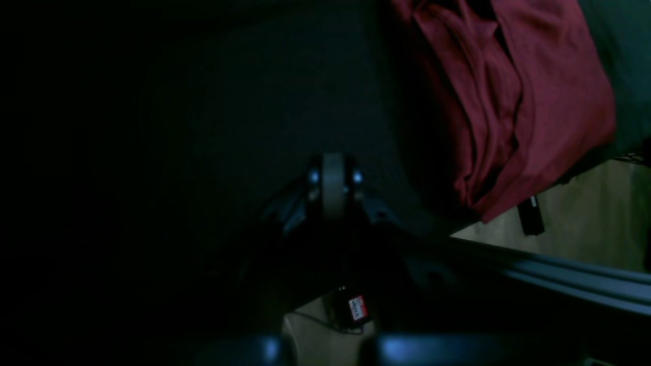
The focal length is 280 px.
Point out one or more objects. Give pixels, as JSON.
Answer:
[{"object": "T-shirt", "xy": [509, 101]}]

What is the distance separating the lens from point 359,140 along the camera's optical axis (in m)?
0.22

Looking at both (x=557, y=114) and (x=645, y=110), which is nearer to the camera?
(x=557, y=114)

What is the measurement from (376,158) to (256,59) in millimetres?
115

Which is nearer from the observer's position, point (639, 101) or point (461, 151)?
point (461, 151)

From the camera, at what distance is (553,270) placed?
0.27m

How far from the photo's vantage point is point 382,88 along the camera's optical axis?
0.23 metres

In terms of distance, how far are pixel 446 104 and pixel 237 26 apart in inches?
6.58

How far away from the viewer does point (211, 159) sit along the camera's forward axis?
0.19 meters

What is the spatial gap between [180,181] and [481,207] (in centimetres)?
23.7

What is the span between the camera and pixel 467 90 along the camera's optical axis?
8.49 inches

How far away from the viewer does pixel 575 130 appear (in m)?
0.27

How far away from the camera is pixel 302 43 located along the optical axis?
207 millimetres

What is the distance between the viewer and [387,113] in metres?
0.23

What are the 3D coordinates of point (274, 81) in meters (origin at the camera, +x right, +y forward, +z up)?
(-0.041, 0.200, 0.076)

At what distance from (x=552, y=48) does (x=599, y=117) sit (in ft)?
0.29

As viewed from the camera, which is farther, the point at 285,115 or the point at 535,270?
the point at 535,270

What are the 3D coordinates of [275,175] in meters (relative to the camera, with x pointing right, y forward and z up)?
(-0.040, 0.198, 0.007)
